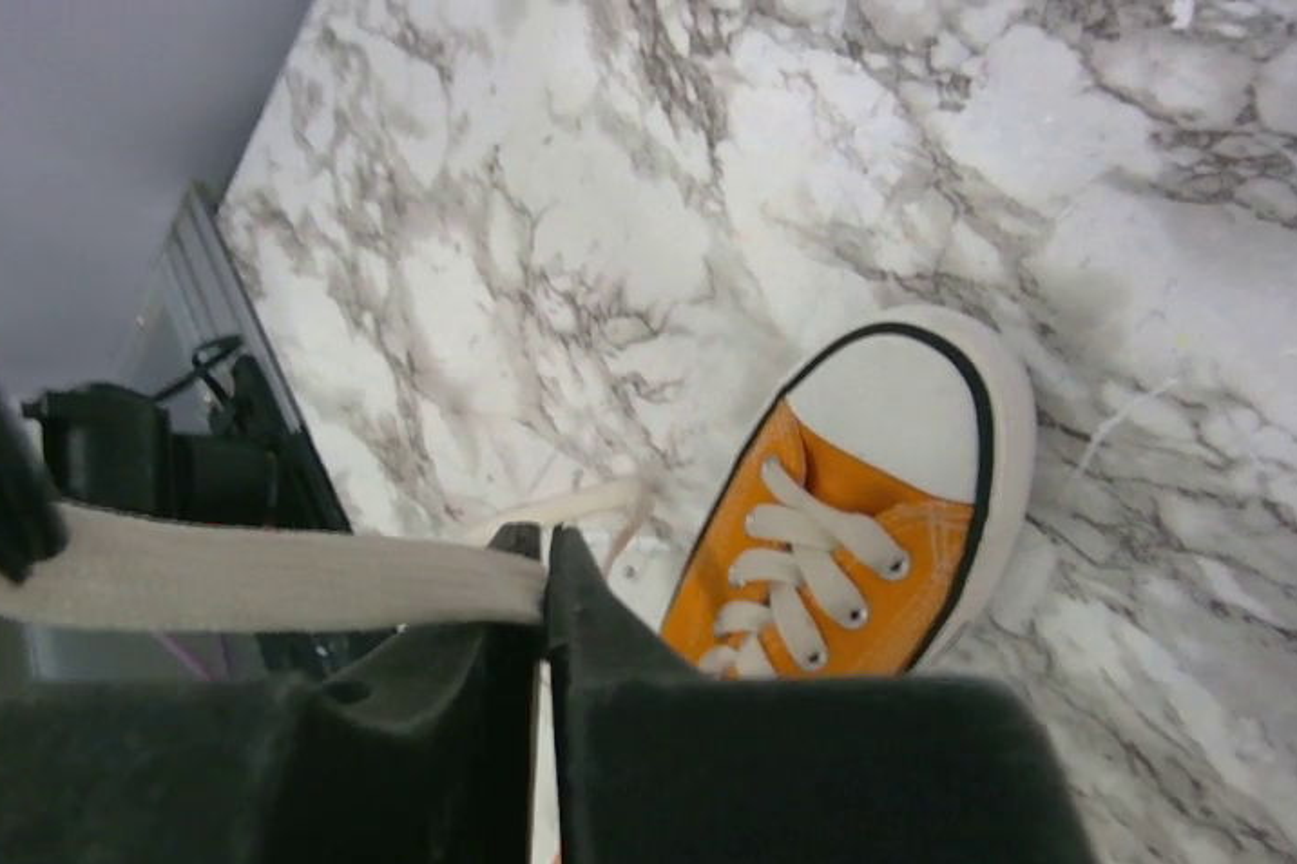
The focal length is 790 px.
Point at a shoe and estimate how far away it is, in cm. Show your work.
Location: (864, 517)
Edges: (743, 448), (1001, 577)
Span in pixels = sqrt((1001 - 743)^2 + (577 - 448)^2) = 288 px
Actual span ≈ 8.2 cm
Distance from the camera = focal length * actual span / span in pixels = 790 * 8.2 / 288 = 22.5 cm
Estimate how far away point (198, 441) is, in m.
0.48
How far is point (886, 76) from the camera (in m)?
0.27
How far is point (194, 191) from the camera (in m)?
0.65
